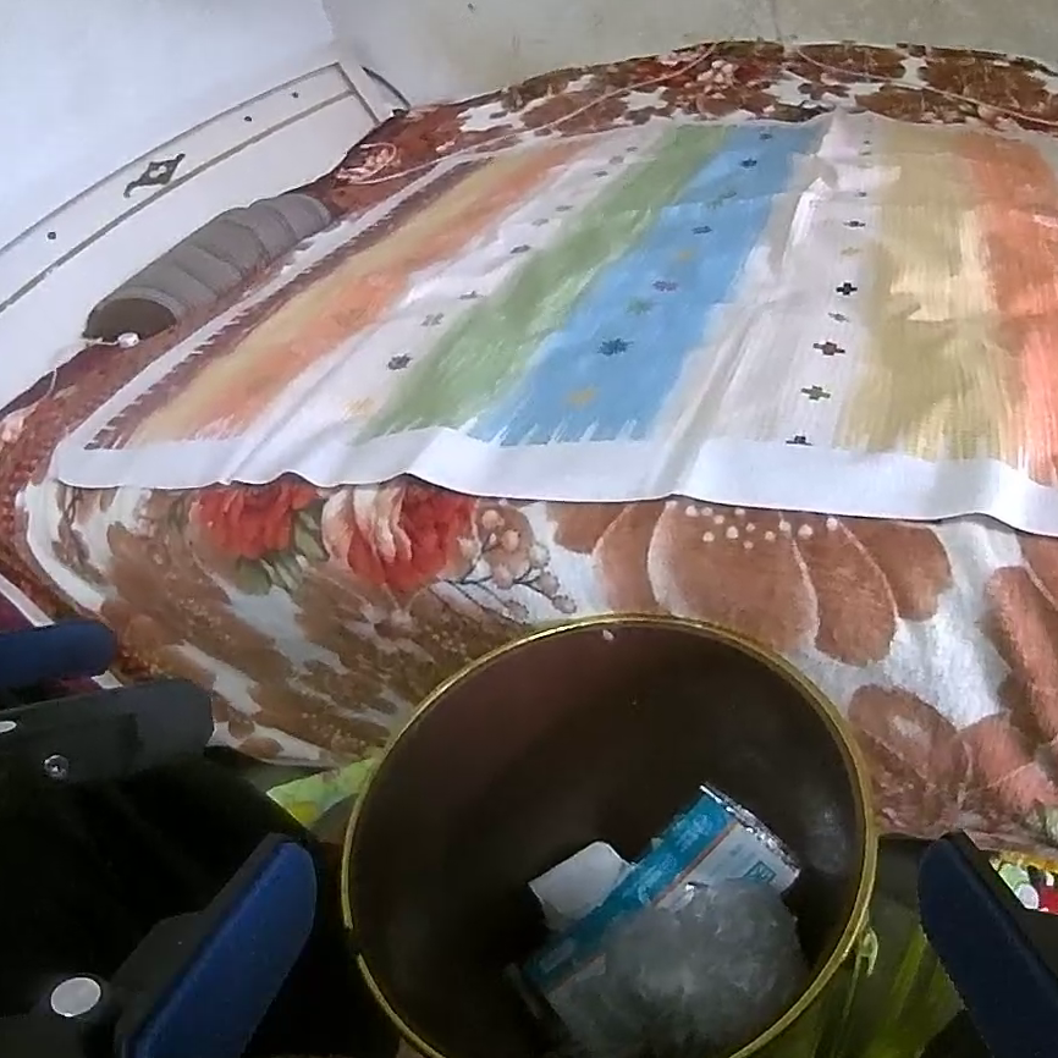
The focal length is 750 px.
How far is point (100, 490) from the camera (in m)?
0.56
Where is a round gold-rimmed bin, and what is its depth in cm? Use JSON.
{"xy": [848, 791], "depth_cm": 32.0}
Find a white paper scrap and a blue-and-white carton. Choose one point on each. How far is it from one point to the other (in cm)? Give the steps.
White paper scrap: pixel (573, 882), depth ≈ 49.1 cm
Blue-and-white carton: pixel (698, 839), depth ≈ 44.8 cm
Gap in the image plane ≈ 9.0 cm
Depth gap = 49.1 − 44.8 = 4.3 cm
Distance = √(gap in the image plane² + depth gap²) = √(9.0² + 4.3²) = 10.0 cm
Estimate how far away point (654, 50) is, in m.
1.12
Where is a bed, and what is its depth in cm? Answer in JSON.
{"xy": [868, 324], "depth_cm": 44.4}
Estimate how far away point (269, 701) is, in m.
0.71
